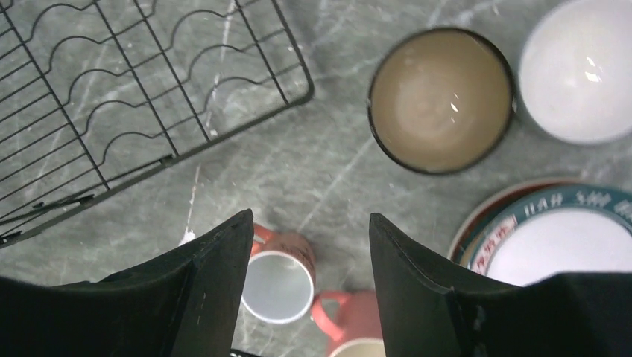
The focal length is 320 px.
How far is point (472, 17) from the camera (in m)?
0.319
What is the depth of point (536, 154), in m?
0.337
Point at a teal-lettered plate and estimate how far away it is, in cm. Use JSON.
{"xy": [563, 230], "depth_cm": 30.7}
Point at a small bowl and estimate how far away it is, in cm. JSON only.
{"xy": [440, 100], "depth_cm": 32.4}
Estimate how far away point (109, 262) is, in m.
0.390
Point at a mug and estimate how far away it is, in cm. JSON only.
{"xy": [354, 330], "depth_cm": 28.4}
